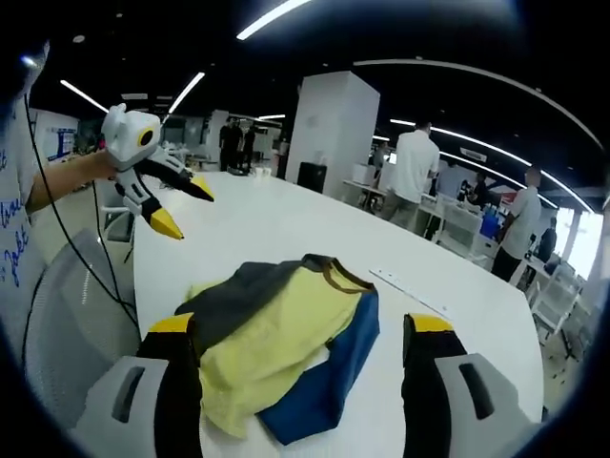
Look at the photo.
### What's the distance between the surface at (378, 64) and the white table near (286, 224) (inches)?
116.4 inches

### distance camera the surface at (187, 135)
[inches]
188.2 inches

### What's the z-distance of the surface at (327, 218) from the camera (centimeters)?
94.2 centimeters

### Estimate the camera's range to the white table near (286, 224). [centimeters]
77.3 centimeters

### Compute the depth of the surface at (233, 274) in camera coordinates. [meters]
0.436 meters

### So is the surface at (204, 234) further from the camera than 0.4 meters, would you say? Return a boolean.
true

